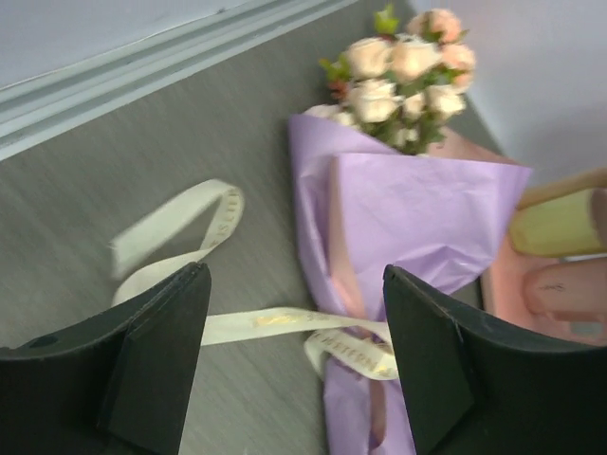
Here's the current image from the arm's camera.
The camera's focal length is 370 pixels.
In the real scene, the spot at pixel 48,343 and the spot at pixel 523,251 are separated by 0.578 m, point to point.
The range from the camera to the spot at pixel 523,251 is 0.524 m.
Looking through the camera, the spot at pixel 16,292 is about 0.269 m away.
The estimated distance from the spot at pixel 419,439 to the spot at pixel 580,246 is 0.465 m.
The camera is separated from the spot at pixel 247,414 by 0.332 m.
